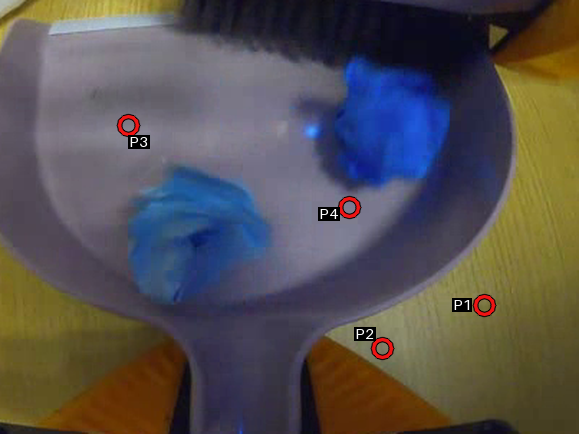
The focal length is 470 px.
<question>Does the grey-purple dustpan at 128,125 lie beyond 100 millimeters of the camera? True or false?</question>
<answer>true</answer>
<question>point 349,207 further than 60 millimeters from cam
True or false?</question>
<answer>true</answer>
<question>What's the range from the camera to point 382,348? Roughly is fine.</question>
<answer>138 millimeters</answer>
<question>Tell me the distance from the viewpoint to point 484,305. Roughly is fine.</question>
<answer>146 millimeters</answer>
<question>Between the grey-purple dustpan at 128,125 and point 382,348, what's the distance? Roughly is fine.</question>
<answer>119 millimeters</answer>
